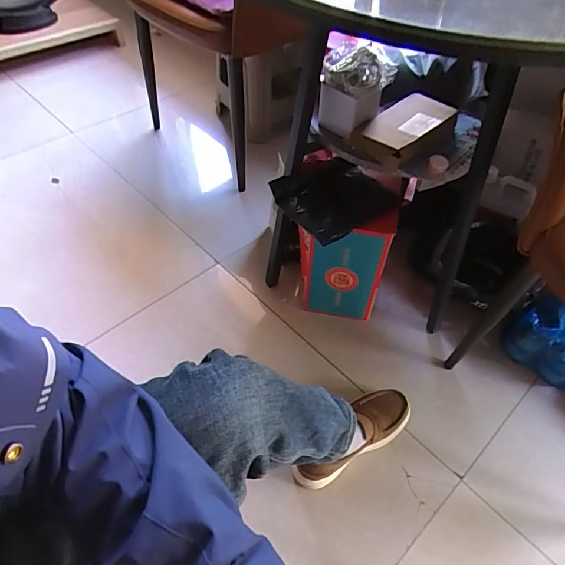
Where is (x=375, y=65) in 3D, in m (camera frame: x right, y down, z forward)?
(0.161, -0.365, 0.748)

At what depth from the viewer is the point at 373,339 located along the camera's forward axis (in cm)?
100.2

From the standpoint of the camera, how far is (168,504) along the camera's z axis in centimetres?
30.2

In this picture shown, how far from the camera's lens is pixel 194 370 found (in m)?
0.422

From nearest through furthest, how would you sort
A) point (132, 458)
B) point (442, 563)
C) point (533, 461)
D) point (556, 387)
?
1. point (132, 458)
2. point (442, 563)
3. point (533, 461)
4. point (556, 387)

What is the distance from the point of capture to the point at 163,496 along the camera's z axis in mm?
306

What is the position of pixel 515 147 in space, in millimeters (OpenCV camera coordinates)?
(536, -307, 969)

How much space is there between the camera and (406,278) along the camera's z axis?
42.28 inches

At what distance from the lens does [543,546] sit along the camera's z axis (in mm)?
717

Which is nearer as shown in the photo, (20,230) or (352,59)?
(352,59)

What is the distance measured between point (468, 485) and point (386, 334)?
14.43 inches

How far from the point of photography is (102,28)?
66.67 inches

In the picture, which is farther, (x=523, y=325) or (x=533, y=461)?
(x=523, y=325)

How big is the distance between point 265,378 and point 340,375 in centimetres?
55.3

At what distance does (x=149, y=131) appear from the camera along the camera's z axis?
1.541 meters

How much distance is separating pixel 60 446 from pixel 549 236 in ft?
2.198

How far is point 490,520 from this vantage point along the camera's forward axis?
0.750 m

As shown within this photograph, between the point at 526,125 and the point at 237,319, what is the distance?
778mm

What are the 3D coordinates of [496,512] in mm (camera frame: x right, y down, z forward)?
(407, 437, 757)

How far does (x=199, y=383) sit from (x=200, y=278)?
0.709m

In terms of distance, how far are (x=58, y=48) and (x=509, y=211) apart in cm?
161.7

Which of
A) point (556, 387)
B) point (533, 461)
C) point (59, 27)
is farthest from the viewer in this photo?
point (59, 27)
